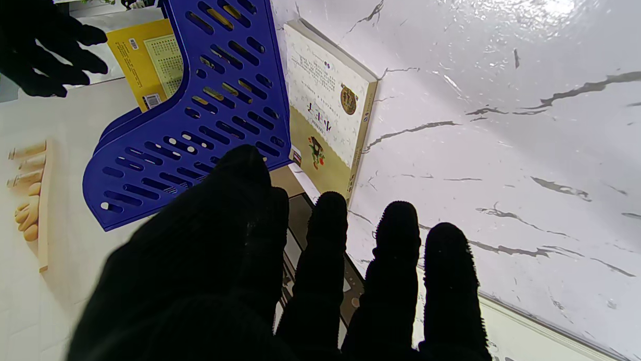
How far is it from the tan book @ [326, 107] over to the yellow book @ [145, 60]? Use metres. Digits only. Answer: 0.323
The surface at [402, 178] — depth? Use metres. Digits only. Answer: 0.261
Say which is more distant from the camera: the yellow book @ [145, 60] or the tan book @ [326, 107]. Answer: yellow book
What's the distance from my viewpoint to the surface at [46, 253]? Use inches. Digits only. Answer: 22.6
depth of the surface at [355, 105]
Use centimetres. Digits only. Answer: 26.9
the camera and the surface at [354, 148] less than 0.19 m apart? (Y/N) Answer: N
